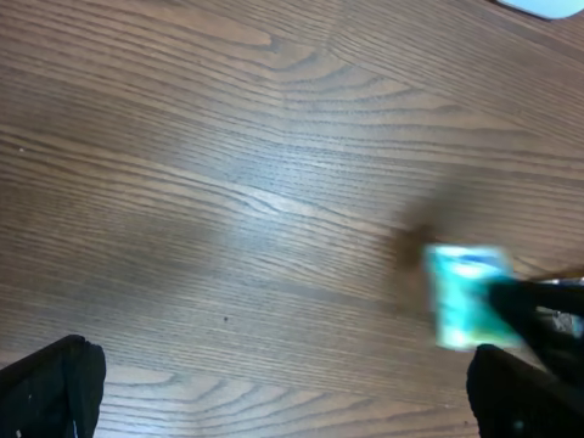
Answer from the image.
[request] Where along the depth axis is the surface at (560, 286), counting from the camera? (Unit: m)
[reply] about 0.267 meters
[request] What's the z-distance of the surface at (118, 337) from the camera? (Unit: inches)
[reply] about 12.1 inches
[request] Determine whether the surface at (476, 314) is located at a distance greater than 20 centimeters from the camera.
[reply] yes
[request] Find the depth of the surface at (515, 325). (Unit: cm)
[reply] about 27.1 centimeters
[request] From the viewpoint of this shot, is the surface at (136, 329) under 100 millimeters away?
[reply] no
